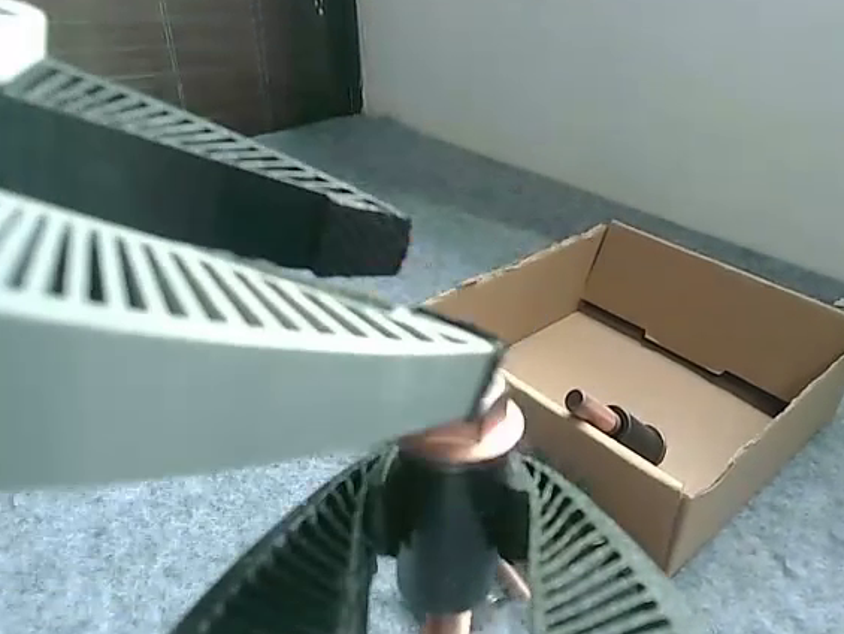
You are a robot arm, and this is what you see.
Which way, closer to the camera or farther from it, must the copper bolt at (445,633) be carried to arrive at the cardboard box at (737,364)? -> farther
To place the copper bolt at (445,633) at the cardboard box at (737,364), would a person move it down or up in the picture? -> up
To place the copper bolt at (445,633) at the cardboard box at (737,364), which direction across the image would it travel, left or right? -> right
With fingers that open to 200 mm, is the cardboard box at (737,364) too wide for the gripper to close around it? -> no
